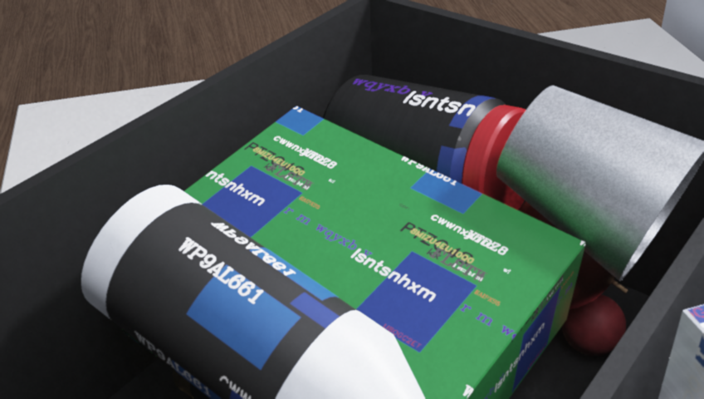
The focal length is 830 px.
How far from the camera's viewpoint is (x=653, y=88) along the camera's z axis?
0.497 meters

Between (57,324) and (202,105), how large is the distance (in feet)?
0.498

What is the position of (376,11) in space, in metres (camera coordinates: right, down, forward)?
(0.018, -0.137, 0.603)

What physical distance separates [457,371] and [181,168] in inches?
8.69

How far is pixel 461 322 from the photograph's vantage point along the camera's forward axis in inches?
15.61

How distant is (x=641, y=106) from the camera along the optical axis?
1.668ft

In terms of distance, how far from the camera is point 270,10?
8.324 feet

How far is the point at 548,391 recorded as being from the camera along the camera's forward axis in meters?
0.513

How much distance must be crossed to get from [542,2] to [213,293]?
2.357 metres

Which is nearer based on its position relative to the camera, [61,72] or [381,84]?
[381,84]

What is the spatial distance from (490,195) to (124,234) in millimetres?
231

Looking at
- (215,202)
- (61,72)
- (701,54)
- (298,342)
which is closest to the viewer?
(298,342)

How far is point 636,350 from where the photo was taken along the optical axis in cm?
31.7

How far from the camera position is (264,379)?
1.015 feet

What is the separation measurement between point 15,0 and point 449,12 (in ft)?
8.075

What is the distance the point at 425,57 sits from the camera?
23.45 inches

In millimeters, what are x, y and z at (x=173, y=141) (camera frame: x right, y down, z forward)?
(-106, -34, 490)

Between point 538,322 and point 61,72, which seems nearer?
point 538,322

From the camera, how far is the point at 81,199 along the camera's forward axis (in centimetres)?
44.9

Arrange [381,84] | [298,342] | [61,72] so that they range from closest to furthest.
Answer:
[298,342] < [381,84] < [61,72]

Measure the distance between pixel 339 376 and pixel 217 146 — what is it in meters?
0.254

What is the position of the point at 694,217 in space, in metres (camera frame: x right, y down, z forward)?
(0.217, 0.011, 0.524)
